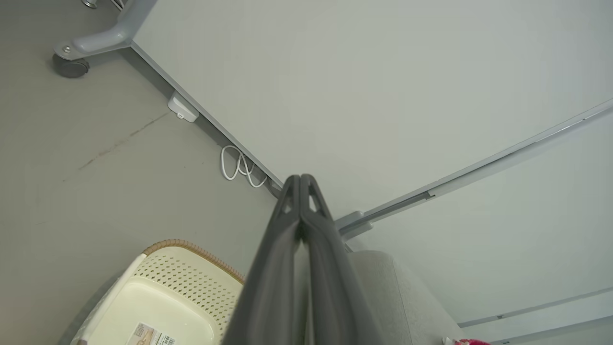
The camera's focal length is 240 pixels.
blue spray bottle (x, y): Not visible
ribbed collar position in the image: Not in view
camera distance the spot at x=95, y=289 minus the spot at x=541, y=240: -54.3 centimeters
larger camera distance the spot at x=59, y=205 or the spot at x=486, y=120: The spot at x=486, y=120
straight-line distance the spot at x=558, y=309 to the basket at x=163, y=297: 177.2 centimeters
